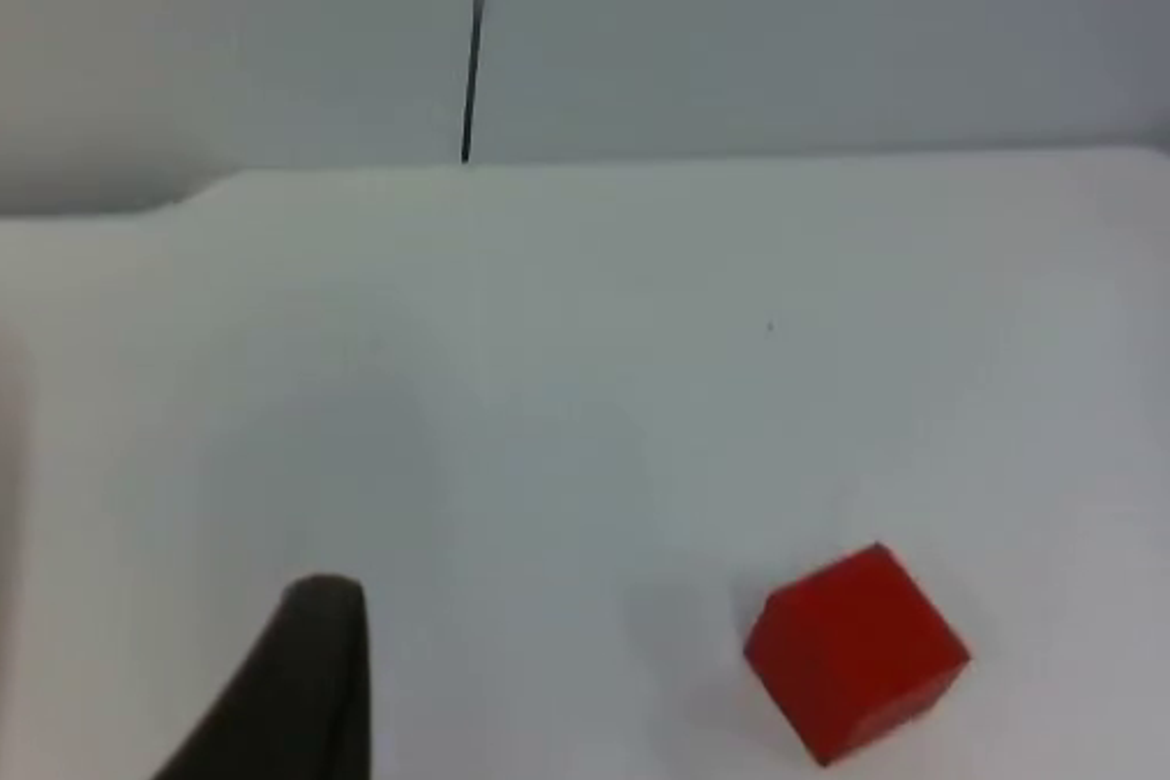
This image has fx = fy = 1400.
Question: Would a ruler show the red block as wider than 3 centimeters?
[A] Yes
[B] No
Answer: [A]

